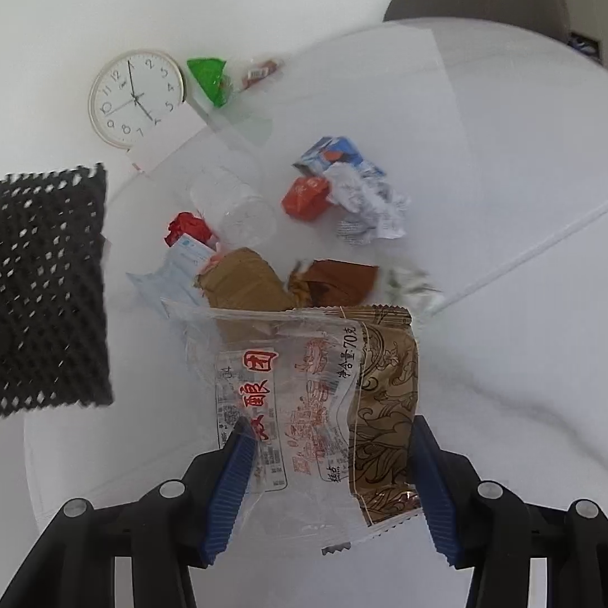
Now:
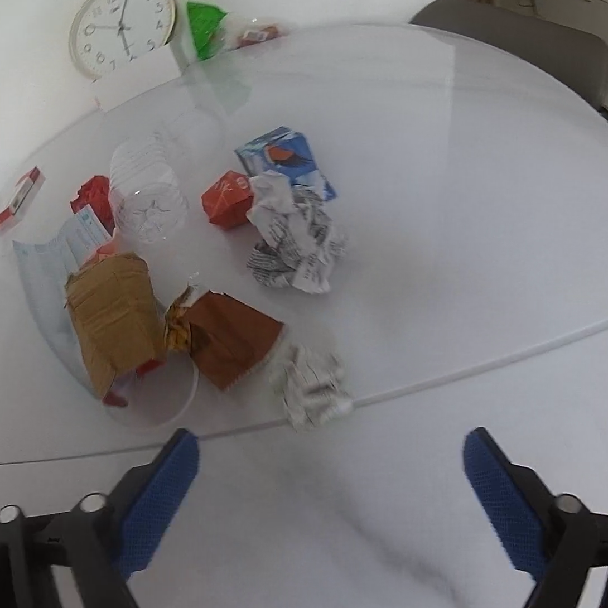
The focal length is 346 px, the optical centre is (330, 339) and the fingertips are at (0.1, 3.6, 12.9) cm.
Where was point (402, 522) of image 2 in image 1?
[506, 375]
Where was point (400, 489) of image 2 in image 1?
[497, 352]
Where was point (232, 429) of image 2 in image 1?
[359, 346]
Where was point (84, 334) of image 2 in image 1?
[229, 304]
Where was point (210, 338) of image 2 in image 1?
[327, 287]
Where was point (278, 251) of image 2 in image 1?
[360, 215]
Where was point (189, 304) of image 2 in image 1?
[303, 271]
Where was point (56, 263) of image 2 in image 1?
[169, 284]
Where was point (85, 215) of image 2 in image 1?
[185, 241]
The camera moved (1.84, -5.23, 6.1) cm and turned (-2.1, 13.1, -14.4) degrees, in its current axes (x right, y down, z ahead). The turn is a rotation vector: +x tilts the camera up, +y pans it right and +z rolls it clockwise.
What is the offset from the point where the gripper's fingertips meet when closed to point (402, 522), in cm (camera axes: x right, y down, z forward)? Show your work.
Same point in image 1: (506, 375)
Lens distortion: too large to triangulate
Estimated depth: about 14.3 cm
Right of the camera: about 3.4 cm
Down from the camera: about 8.6 cm
From the fingertips = (right, down, depth) - fingertips = (3.4, 8.6, 14.3) - (0.1, 3.6, 12.9) = (3.3, 5.0, 1.4) cm
Between the fingers? no
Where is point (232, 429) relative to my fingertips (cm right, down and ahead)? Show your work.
Same point in image 1: (359, 346)
Lens distortion: small
Without the rotation = (359, 346) rotated by (2.1, -13.1, 14.4) degrees = (279, 330)
Disparity in y = 330 - 429 = -99 px
Pixels from centre = 330 - 339 = -9 px
Depth = (focal length * move down - pixels from centre * move ahead) / disparity = (346 * (-5.23) - (-9) * 6.1) / (-99) = (-1809.58 - (-54.9)) / (-99) = -1754.68 / (-99) = 17.7 cm
Right of the camera: about -5.3 cm
Down from the camera: about 4.9 cm
From the fingertips = (right, down, depth) - fingertips = (-5.3, 4.9, 17.7) - (0.1, 3.6, 12.9) = (-5.4, 1.3, 4.8) cm
Between the fingers? no
